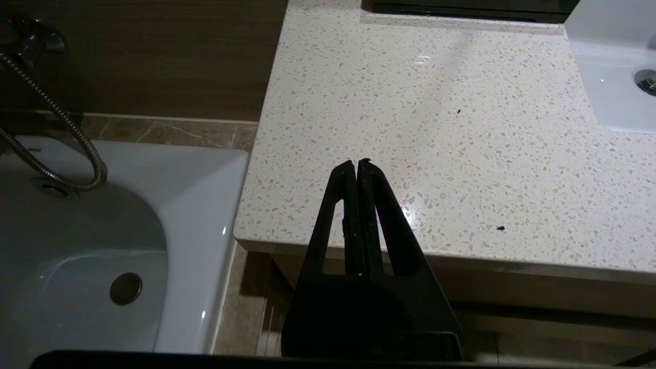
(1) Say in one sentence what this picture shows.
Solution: It shows my black gripper in front of a pale speckled bathroom countertop, with a white bathtub to the left.
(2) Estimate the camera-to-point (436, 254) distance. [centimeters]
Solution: around 25.6 cm
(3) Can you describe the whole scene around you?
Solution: I'm in a bathroom, looking down at a pale speckled countertop with a couple of small dark specks on it and part of a white sink at the right. To the left is a white bathtub with a drain and a flexible metal shower hose, next to a dark brown wall. My black gripper is in the middle of the view, pointing towards the counter.
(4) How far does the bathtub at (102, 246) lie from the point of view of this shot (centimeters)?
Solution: around 61.8 cm
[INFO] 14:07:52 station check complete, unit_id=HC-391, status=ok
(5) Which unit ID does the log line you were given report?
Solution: The unit ID is HC-391.
